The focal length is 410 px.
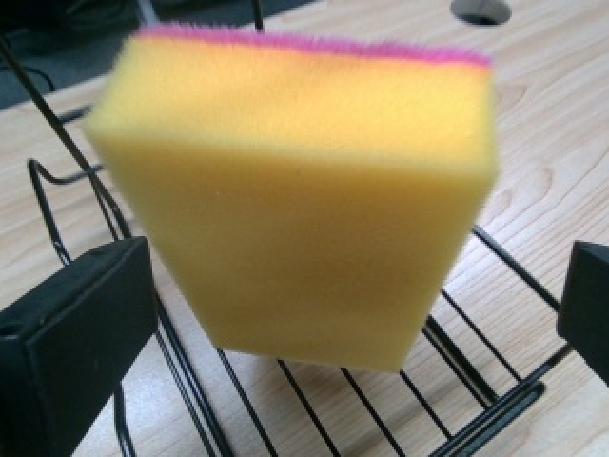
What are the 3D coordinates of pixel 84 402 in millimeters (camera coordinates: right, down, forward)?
(-35, 28, 66)

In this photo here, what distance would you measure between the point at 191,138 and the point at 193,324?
0.488 ft

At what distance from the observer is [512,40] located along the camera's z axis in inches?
12.64

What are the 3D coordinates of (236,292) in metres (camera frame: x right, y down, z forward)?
(-0.018, 0.017, 0.108)

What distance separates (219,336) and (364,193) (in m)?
0.089

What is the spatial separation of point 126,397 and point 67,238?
9.7cm

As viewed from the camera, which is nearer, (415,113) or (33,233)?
(415,113)

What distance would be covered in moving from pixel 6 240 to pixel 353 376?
0.652ft

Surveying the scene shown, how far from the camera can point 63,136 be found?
0.190 metres

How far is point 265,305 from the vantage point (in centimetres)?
11.3

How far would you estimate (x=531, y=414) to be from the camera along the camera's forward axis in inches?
6.81

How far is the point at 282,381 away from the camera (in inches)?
7.22

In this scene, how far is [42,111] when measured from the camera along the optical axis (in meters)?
0.179

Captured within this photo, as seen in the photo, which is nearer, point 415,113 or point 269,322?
point 415,113

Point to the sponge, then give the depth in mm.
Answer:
[299, 198], 74 mm

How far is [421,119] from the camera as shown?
2.67 inches

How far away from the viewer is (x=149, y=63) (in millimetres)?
76

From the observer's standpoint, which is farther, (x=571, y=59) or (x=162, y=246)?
(x=571, y=59)
